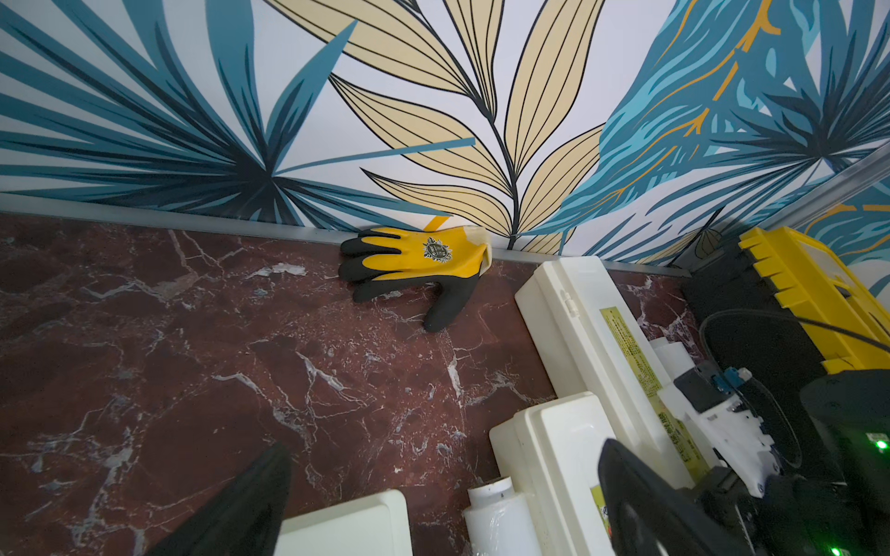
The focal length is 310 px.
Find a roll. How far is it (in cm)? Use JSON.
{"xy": [499, 518], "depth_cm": 24.3}
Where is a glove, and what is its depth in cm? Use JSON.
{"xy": [400, 259], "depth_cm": 37.6}
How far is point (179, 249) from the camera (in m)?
0.308
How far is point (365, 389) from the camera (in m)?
0.306
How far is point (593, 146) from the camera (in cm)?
39.5
